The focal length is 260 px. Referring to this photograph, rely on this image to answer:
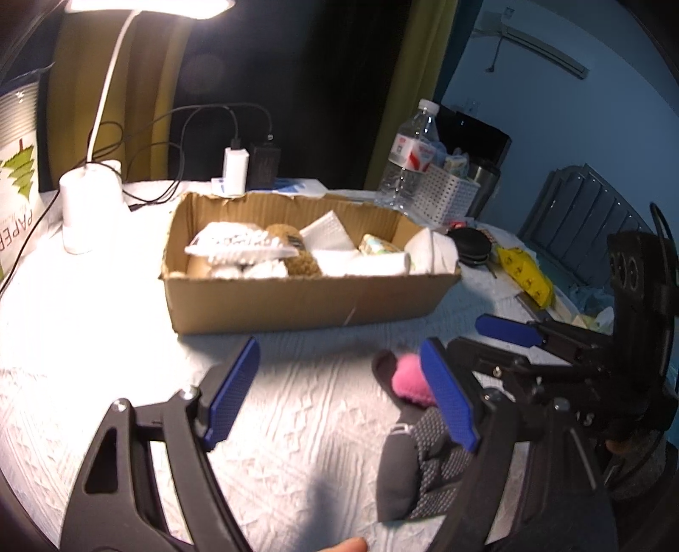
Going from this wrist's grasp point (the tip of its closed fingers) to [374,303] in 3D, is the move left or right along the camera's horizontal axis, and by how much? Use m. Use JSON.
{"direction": "right", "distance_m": 0.031}

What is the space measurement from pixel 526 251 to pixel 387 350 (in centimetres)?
44.1

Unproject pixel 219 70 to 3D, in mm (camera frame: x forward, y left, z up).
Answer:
(483, 317, 549)

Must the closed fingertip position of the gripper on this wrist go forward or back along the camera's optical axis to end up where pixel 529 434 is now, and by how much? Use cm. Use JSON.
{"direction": "back", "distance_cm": 7.3}

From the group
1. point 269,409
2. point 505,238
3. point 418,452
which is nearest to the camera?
point 418,452

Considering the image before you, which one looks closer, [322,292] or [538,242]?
[322,292]

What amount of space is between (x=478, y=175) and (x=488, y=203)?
0.080 m

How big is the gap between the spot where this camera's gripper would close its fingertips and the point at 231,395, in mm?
63

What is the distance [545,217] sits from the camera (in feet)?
4.968

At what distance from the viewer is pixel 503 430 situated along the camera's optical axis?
56 mm

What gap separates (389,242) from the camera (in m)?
0.341

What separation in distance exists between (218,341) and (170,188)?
287 millimetres

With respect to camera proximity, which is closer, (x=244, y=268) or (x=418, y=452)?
(x=418, y=452)

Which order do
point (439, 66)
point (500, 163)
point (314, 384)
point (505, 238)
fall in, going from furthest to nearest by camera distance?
point (500, 163), point (439, 66), point (505, 238), point (314, 384)

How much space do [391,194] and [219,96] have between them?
566mm

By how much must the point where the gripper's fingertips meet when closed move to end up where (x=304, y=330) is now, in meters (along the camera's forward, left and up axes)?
(0.085, 0.027, -0.012)

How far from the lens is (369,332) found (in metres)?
0.237

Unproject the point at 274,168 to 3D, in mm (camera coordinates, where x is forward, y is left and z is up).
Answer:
(339, 88, 150)

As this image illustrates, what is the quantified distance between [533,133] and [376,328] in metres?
2.124

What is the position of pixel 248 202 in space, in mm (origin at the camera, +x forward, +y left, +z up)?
(245, 89, 73)

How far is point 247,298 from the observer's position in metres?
0.162

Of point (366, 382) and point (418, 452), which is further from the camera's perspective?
point (366, 382)

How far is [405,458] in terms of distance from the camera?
0.126m

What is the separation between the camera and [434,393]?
0.096m

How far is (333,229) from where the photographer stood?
29.1 centimetres

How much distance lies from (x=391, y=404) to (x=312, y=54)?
2.964ft

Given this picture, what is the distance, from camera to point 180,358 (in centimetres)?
16.0
